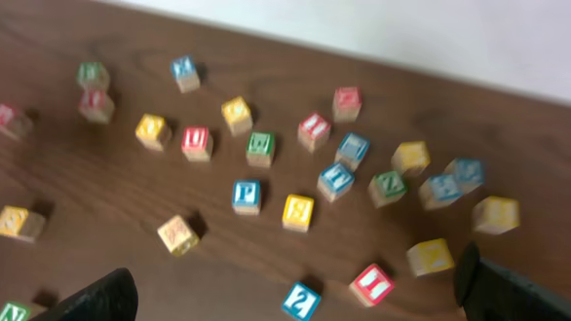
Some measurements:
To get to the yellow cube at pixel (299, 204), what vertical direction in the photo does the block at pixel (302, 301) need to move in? up
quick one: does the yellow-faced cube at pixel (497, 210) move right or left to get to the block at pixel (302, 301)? left
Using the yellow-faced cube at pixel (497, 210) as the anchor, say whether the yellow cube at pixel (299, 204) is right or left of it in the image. left
